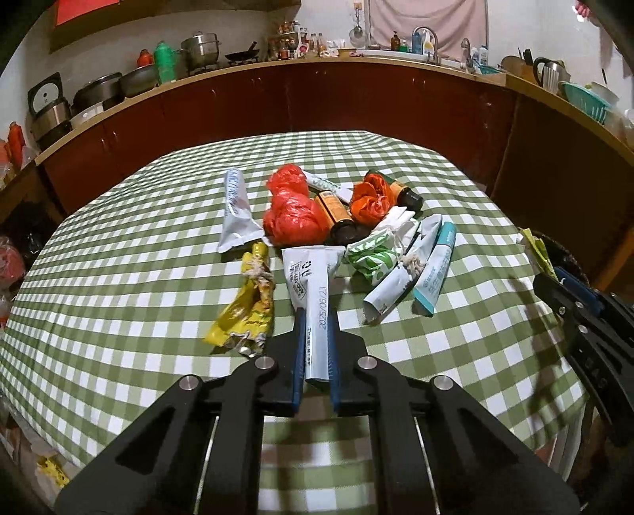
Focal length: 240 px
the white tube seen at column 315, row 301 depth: 12.5 centimetres
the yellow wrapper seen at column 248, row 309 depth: 15.6 centimetres
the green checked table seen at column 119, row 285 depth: 18.8 centimetres
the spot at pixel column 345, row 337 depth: 9.4 centimetres
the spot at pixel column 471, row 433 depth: 4.5 centimetres
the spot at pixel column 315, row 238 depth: 18.4 centimetres
